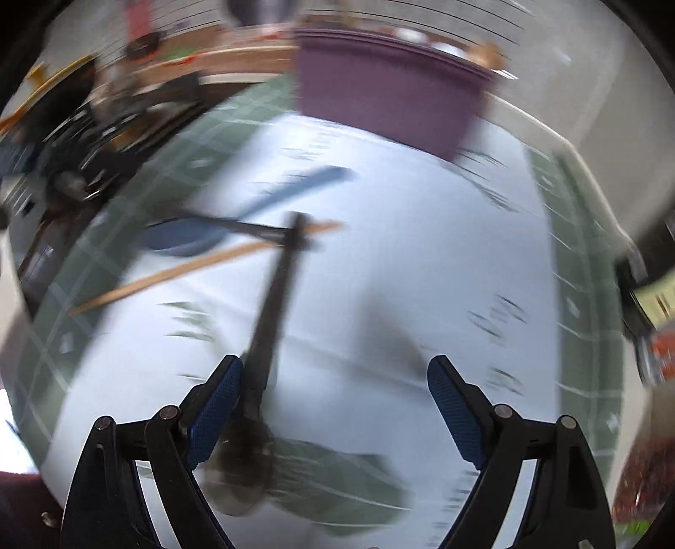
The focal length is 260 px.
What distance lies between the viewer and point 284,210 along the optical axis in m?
0.168

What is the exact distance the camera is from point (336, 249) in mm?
155

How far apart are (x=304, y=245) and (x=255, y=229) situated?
3.5 centimetres

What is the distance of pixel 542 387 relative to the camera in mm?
119

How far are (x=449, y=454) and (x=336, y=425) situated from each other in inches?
2.38

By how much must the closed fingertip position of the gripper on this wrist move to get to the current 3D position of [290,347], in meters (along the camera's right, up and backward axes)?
(-0.024, 0.006, 0.004)

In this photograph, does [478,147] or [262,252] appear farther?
[478,147]

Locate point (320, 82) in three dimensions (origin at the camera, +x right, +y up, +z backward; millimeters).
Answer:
(-15, 197, -194)

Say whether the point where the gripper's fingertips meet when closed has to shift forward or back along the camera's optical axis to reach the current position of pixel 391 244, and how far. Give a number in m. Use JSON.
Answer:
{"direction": "forward", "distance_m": 0.031}

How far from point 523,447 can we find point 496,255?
0.150 m

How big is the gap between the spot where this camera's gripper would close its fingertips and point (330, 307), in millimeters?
27

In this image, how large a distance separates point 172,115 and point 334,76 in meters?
0.218

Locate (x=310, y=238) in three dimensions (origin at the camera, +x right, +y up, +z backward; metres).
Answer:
(-0.016, 0.030, -0.157)

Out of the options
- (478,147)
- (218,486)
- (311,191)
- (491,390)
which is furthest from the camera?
(478,147)

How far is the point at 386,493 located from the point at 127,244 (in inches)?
8.93

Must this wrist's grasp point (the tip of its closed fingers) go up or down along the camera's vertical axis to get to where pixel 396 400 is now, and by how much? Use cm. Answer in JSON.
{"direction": "down", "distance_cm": 1.9}

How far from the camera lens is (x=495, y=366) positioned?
0.126m

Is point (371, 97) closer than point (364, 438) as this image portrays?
No

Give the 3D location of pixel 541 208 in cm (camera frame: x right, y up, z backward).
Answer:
(21.7, 8.3, -20.2)

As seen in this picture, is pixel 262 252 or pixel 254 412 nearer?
pixel 254 412

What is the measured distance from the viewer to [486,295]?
149 millimetres

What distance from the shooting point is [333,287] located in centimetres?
14.3

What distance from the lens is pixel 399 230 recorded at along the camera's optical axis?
0.546 feet

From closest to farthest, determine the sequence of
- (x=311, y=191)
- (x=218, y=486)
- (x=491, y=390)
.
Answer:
(x=218, y=486) < (x=491, y=390) < (x=311, y=191)

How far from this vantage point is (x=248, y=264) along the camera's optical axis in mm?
145

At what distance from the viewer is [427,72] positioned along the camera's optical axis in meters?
0.147

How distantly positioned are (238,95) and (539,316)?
393 mm
